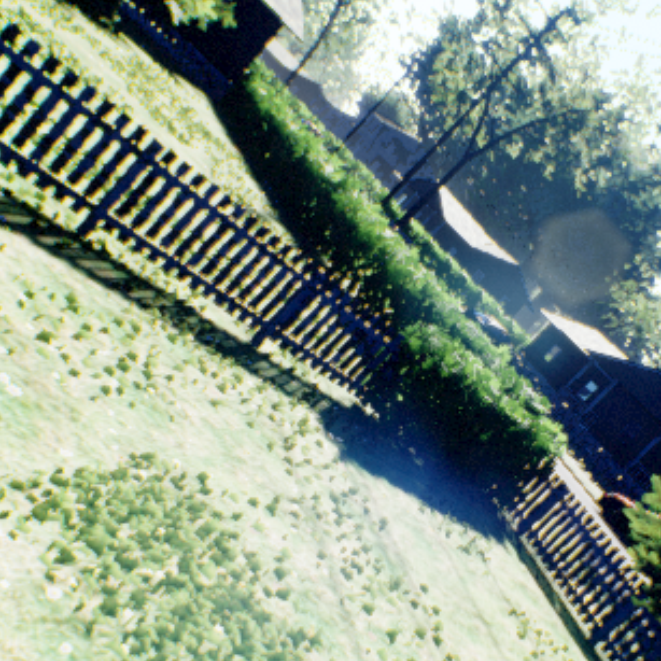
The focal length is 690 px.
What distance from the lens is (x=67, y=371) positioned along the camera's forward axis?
593 cm

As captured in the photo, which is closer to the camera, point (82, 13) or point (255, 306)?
point (255, 306)

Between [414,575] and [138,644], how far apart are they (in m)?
4.05

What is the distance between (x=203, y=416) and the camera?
696 centimetres

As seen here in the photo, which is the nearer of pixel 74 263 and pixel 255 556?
pixel 255 556

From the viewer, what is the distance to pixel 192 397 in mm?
7144

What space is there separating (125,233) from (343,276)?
395 inches

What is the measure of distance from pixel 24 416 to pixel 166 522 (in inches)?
46.1

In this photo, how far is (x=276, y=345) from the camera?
10.6 m

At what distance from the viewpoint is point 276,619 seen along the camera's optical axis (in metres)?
5.00

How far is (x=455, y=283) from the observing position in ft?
202

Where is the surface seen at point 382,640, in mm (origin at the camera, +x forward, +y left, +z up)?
(5845, -458, -2736)

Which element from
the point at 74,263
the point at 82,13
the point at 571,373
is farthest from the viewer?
the point at 571,373

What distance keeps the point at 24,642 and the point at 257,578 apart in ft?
6.60

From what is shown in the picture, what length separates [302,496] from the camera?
704 cm

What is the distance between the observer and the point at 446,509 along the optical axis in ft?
33.6

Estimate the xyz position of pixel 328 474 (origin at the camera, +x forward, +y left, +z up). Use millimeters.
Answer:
(8003, -6, -1694)

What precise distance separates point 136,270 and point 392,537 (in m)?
4.41

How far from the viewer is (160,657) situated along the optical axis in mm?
3963

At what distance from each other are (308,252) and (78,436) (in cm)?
1473

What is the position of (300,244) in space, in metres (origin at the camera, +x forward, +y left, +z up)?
(19.75, 0.69, 2.29)

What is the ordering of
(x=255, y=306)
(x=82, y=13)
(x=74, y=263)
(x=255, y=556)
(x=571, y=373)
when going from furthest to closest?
(x=571, y=373) → (x=82, y=13) → (x=255, y=306) → (x=74, y=263) → (x=255, y=556)

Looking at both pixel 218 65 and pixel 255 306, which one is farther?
pixel 218 65
